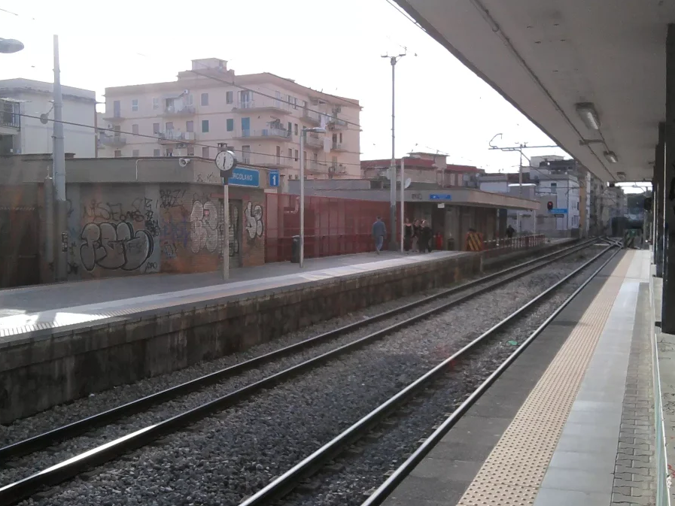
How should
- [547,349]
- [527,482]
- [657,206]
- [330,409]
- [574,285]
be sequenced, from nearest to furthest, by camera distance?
[527,482] < [330,409] < [547,349] < [657,206] < [574,285]

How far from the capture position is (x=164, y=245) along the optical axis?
19.3 meters

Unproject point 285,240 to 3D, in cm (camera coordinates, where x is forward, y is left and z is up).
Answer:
(2574, 185, 46)

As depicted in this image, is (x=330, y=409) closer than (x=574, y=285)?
Yes

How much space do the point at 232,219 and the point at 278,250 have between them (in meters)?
4.22

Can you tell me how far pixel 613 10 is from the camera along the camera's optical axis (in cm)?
785

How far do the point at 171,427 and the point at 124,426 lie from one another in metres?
0.62

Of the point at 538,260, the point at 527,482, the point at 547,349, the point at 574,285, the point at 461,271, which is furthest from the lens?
the point at 538,260

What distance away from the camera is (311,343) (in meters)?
13.9

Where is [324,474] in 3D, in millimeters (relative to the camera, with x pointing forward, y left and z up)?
(6850, 121, -2098)

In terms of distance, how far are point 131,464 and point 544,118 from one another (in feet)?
40.4

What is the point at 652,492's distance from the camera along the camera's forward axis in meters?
5.36

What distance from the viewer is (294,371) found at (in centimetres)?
1109

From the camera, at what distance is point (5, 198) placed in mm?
20160

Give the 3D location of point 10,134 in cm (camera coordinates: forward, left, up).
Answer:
(4035, 1821, 657)

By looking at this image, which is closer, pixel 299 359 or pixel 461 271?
pixel 299 359

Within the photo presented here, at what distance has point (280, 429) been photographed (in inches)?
324

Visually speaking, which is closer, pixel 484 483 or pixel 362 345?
pixel 484 483

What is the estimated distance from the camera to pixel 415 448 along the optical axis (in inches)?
300

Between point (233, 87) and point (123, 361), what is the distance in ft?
156

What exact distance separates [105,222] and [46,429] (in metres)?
11.9

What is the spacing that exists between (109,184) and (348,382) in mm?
11468

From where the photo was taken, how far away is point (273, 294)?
49.5 ft
